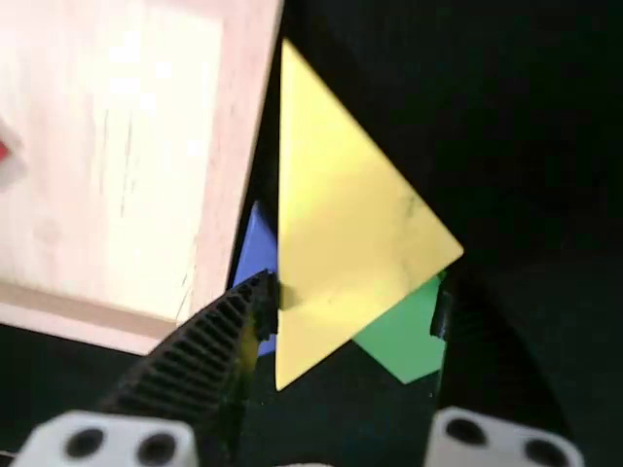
1. Pixel [160, 122] is how far from the camera in mm?
112
2. Quick one: depth of pixel [523, 191] in mm?
119
3. Is the camera closer to pixel [439, 41] than to pixel [267, 197]? Reply YES or NO.
YES.
4. I'm checking: pixel [68, 53] further than 200 mm from the camera? Reply YES or NO.
NO.
5. does pixel [379, 396] exceed 380 mm in distance from the camera
Reply YES or NO.
NO.
6. From where this photo was taken, how far away is pixel [288, 275] in mm?
123
7. How far is it from pixel [288, 275] over to pixel [267, 197] in mm?
23
8. Next, the distance between pixel [439, 41] and pixel [68, 53]. [mm]
85
